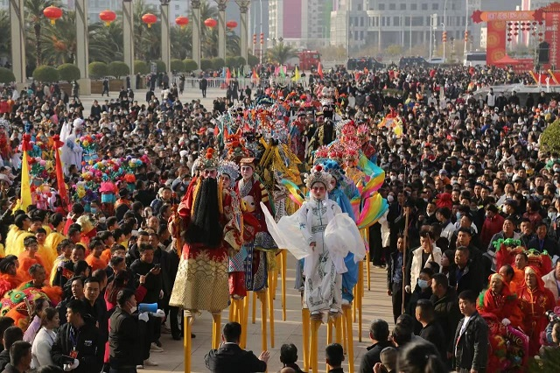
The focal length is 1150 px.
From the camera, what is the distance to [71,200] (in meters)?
16.3

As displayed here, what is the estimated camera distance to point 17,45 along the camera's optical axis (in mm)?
46938

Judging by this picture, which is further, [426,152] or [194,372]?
[426,152]

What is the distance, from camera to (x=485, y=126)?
97.2ft

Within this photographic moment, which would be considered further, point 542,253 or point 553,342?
point 542,253

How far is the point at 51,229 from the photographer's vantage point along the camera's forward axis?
42.1ft

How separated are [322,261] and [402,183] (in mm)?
6710

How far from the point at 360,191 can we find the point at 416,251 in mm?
1604

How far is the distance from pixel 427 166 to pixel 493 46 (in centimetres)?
5621

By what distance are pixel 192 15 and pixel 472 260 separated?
60.5 meters

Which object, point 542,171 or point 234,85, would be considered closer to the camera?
point 542,171

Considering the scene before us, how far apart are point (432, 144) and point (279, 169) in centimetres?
1219

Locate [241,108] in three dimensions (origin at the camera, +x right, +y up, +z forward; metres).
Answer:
(-0.59, 1.22, 17.88)

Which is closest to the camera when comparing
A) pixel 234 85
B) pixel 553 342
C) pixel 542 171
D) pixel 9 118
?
pixel 553 342

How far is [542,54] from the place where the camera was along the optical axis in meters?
60.2

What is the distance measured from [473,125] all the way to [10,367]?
23260mm

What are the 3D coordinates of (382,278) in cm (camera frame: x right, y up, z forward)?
(139, -125, 1554)

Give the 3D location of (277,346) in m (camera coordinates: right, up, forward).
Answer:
(-0.02, -1.63, 11.73)

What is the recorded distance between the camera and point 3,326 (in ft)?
28.2

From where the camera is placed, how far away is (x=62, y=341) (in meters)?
8.65

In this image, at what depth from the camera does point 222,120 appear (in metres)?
17.6

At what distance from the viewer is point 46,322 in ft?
28.2

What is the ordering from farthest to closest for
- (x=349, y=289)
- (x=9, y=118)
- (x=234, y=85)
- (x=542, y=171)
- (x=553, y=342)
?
(x=234, y=85) → (x=9, y=118) → (x=542, y=171) → (x=349, y=289) → (x=553, y=342)
